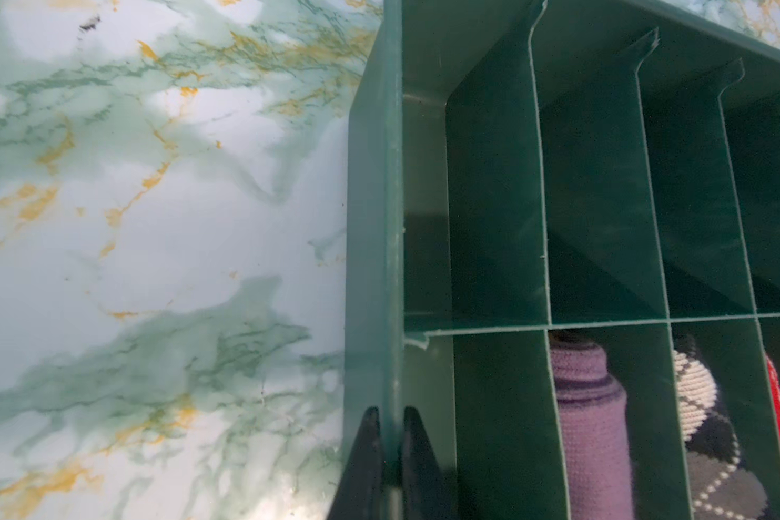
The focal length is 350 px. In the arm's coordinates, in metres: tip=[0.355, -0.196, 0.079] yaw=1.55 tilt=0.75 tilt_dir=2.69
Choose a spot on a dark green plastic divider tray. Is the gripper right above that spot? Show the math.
Dark green plastic divider tray: at (586, 144)
Going straight down, the gripper lands at: (385, 426)
Error right in the image ~ 0.114 m
Error up in the image ~ 0.100 m
Image right, in the arm's axes = (cos(yaw), sin(yaw)) = (cos(1.55), sin(1.55)) = (0.021, 1.000)
Image up, in the arm's axes = (-sin(yaw), cos(yaw)) = (-1.000, 0.021)
Move = error right * image right + error up * image up = 0.114 * (0.021, 1.000) + 0.100 * (-1.000, 0.021) = (-0.098, 0.116) m
Goal = tip + move = (0.355, -0.196) + (-0.098, 0.116) = (0.257, -0.080) m
Length of the move = sqrt((-0.098)**2 + 0.116**2) = 0.152 m
Lined up (within 0.02 m)? 0.152 >= 0.02, so no
